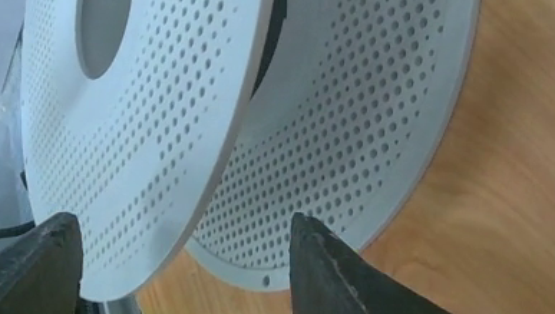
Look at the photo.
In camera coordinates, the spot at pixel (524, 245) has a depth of 15.0cm.
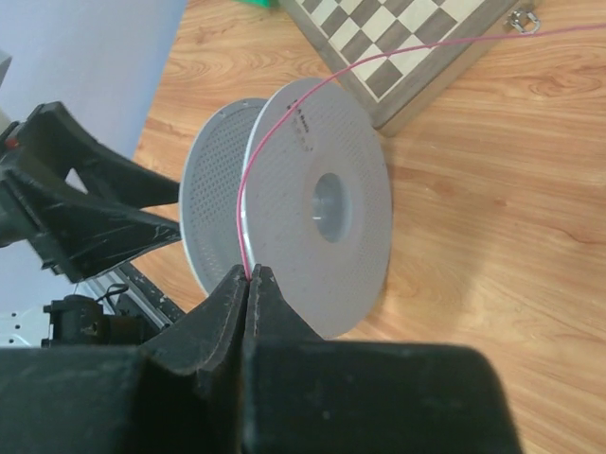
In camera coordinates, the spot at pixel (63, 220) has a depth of 25.2cm.
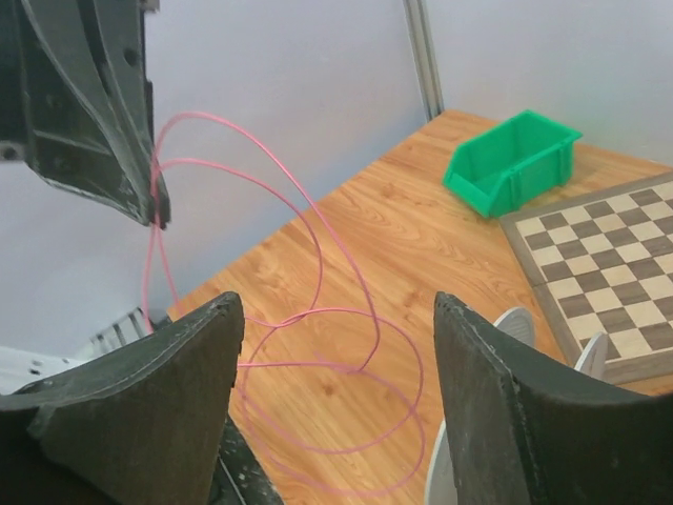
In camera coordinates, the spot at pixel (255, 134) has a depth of 78.5cm.
